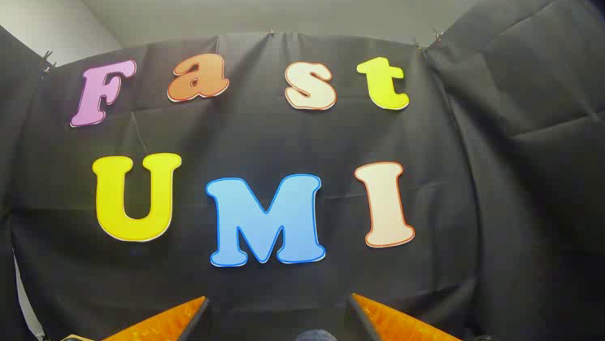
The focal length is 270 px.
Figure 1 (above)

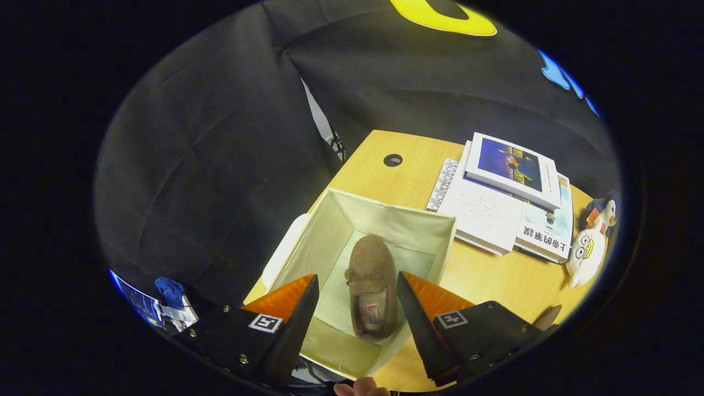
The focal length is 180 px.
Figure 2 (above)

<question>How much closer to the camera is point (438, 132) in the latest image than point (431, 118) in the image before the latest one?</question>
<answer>40.8cm.</answer>
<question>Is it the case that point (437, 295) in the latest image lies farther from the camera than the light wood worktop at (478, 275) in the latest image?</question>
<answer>Nope.</answer>
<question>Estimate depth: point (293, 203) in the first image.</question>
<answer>~80.5cm.</answer>
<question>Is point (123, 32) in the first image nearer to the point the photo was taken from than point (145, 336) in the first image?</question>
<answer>Nope.</answer>
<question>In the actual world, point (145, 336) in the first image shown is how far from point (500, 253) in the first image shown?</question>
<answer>~94.8cm.</answer>
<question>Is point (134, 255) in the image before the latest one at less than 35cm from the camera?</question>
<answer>Nope.</answer>
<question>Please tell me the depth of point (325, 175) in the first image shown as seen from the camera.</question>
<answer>~84.7cm.</answer>
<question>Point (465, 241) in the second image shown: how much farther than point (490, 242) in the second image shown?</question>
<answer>~8.0cm.</answer>
